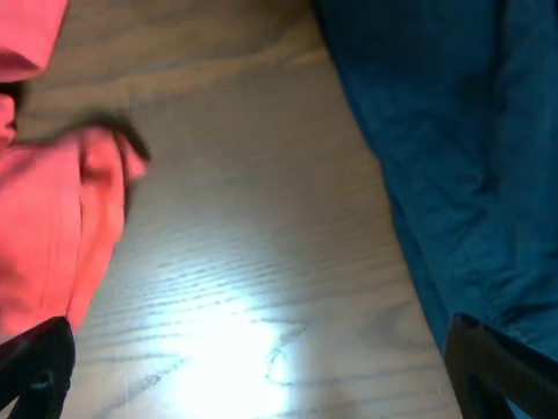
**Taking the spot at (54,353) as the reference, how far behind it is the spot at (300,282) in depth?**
18.8 centimetres

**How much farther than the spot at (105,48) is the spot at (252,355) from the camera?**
4.5 centimetres

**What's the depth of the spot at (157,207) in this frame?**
25.5 centimetres

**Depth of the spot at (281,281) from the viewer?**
27.1 centimetres

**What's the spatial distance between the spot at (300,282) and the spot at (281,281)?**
1.3 centimetres

